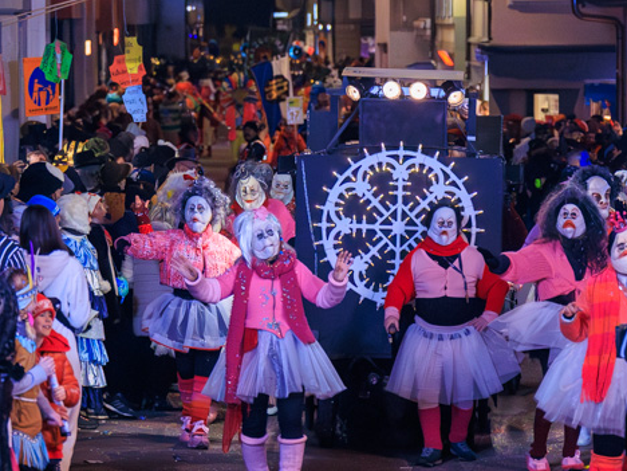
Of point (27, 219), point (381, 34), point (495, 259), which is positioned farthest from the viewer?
point (381, 34)

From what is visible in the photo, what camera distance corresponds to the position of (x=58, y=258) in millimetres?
10838

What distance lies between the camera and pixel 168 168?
1781 centimetres

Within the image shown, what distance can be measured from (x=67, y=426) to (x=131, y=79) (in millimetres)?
15427

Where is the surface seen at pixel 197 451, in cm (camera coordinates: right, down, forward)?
(-83, 155, 1254)

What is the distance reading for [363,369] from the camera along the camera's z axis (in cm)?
1264

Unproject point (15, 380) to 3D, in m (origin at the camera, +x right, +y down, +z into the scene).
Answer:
(-1.34, 0.65, 7.79)

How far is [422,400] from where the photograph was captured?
11804 mm

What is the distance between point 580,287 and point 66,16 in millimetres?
31023

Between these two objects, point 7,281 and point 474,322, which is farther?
point 474,322

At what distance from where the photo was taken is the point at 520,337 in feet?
38.5

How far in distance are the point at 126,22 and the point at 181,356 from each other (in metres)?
52.8

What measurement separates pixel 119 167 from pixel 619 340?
21.0 ft

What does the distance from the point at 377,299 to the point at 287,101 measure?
51.7 ft

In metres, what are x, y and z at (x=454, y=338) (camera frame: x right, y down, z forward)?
(0.95, 0.70, 11.76)

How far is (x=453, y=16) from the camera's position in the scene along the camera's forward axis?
4501cm

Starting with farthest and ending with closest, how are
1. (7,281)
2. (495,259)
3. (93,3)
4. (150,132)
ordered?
(93,3)
(150,132)
(495,259)
(7,281)

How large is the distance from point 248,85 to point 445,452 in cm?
3850

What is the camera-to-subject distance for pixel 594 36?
3701cm

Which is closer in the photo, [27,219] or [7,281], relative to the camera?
[7,281]

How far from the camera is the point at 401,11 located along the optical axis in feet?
177

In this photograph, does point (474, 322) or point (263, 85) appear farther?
point (263, 85)

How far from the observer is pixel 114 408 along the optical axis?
14114mm
